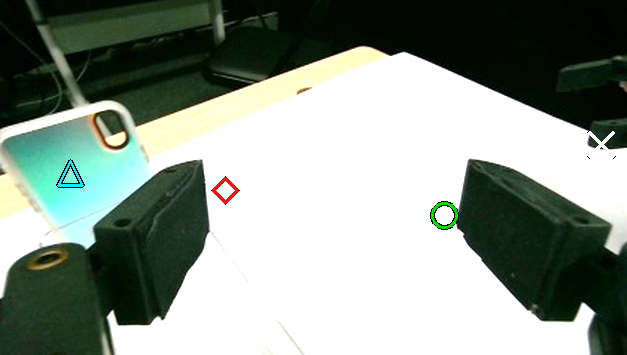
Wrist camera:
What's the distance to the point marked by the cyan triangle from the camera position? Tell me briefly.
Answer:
Approximately 0.209 m.
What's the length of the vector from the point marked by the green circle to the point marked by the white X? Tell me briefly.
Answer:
Straight line: 0.149 m.
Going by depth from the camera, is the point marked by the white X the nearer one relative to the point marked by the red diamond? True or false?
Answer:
true
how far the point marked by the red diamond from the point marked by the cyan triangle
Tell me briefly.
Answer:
0.159 m
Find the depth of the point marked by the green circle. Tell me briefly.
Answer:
Approximately 0.354 m.
